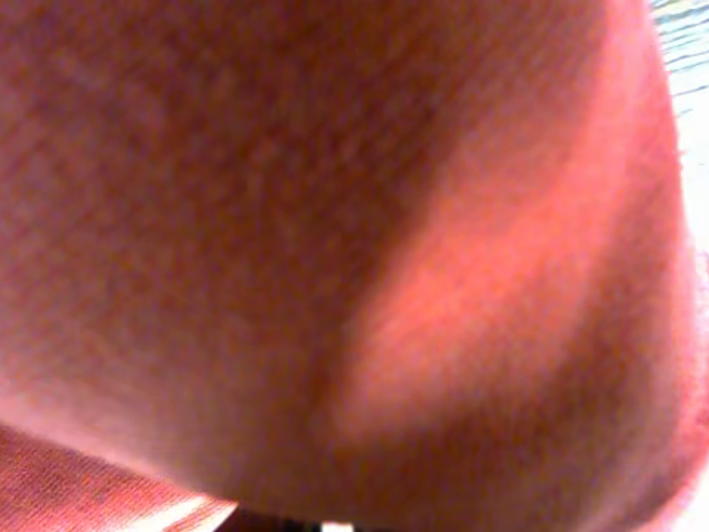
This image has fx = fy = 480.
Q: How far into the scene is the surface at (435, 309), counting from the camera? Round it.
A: Approximately 0.06 metres.
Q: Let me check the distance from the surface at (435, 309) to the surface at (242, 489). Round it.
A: Approximately 0.03 metres.
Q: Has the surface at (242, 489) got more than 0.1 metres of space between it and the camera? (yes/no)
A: No.
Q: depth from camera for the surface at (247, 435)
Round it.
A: Approximately 0.06 metres.
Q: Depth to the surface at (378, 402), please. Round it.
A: Approximately 0.06 metres.
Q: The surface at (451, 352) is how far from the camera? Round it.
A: Approximately 0.06 metres.
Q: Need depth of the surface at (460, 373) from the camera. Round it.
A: Approximately 0.06 metres.
